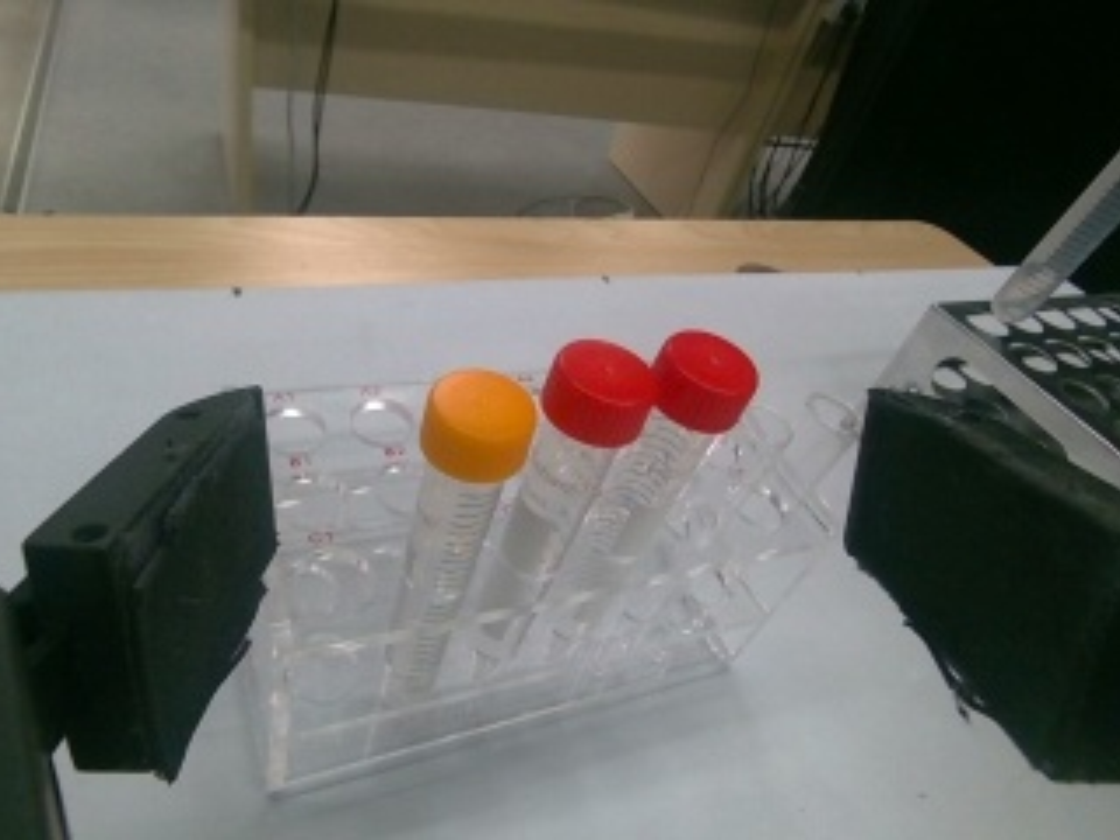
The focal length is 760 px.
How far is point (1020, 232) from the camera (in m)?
1.18
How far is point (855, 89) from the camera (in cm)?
137.4
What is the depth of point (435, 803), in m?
0.20
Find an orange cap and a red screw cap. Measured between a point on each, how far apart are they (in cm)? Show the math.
Orange cap: pixel (481, 404), depth ≈ 13.9 cm
Red screw cap: pixel (600, 393), depth ≈ 14.1 cm
Gap across the image ≈ 2.2 cm
Depth gap = 14.1 − 13.9 = 0.2 cm
Straight-line distance = √(gap across the image² + depth gap²) = √(2.2² + 0.2²) = 2.2 cm
